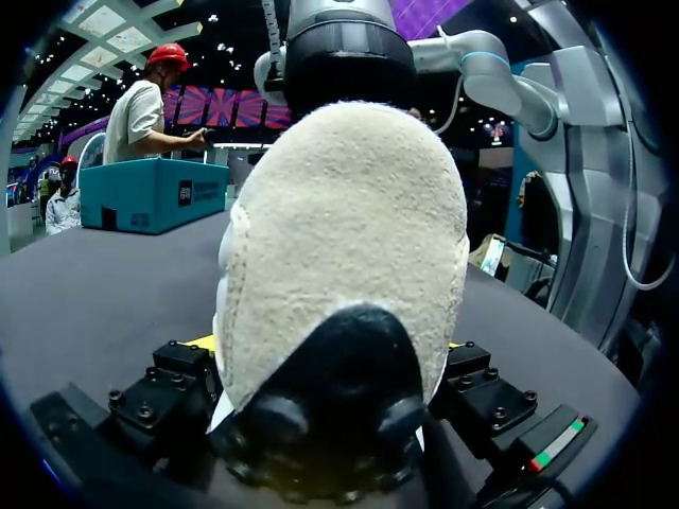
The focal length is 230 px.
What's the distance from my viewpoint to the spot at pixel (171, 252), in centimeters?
25.8 cm

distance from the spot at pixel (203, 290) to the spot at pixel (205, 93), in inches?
224.1 in

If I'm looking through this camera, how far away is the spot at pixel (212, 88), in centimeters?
351.9 cm

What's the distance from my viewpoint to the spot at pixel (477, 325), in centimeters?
18.2 cm

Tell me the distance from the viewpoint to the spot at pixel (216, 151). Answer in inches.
157.2 in

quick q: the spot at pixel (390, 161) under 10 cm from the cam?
yep

